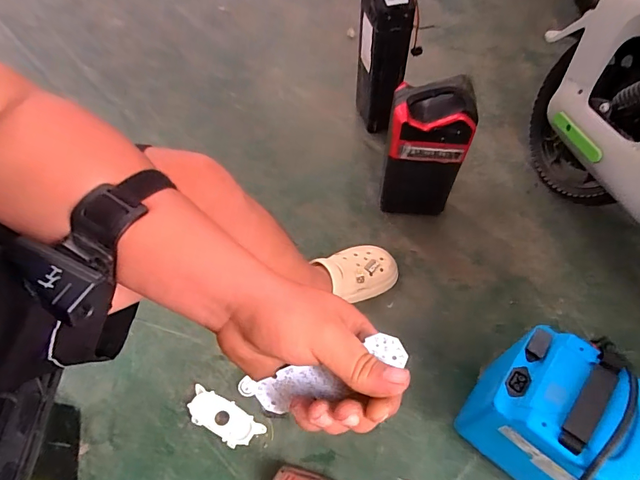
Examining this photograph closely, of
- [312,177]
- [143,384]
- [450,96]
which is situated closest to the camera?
[450,96]

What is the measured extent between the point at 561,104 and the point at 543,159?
209mm

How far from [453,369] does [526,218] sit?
0.430m

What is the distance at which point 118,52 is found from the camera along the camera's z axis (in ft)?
4.340

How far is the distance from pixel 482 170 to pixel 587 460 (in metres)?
0.753

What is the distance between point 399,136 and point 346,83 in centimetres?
60.6

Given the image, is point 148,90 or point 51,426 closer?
point 51,426

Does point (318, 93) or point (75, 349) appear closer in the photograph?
point (75, 349)

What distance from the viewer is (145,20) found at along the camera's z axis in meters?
1.439

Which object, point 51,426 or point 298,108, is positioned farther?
point 298,108

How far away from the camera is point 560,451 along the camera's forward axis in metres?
0.460

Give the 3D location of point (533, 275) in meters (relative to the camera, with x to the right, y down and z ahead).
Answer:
(0.484, 0.080, 0.855)

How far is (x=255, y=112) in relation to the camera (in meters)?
1.172

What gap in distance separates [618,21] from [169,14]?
4.485 feet

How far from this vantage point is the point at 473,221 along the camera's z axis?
0.936m

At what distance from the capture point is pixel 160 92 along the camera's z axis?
1257 mm

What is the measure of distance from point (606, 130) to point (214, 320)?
0.833 metres

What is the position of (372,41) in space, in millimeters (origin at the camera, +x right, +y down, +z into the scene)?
(128, -476, 942)

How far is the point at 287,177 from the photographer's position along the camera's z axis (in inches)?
41.60

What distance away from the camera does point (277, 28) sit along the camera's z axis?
4.481 feet

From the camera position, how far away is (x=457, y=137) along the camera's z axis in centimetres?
70.7

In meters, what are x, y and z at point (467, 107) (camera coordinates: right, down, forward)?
(0.258, -0.231, 0.671)

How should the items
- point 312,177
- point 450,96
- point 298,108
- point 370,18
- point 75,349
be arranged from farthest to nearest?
1. point 298,108
2. point 312,177
3. point 370,18
4. point 450,96
5. point 75,349
